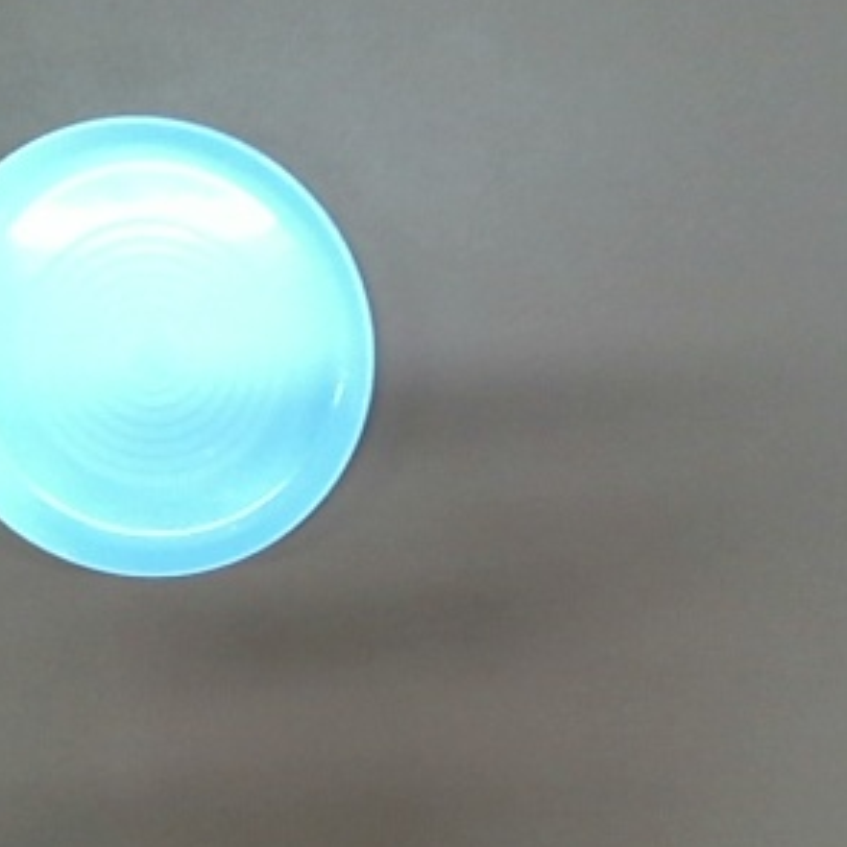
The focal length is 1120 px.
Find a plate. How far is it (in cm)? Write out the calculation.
Pixel: (151, 350)
Edge pixels: (145, 119), (145, 574)
Size in pixels = 574 - 119 = 455 px
Physical size ~ 18.7 cm
Depth = focal length * physical size / size in pixels = 1120 * 18.7 / 455 = 46.0 cm
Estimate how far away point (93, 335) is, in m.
0.468
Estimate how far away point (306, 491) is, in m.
0.481
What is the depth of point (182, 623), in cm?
50.5
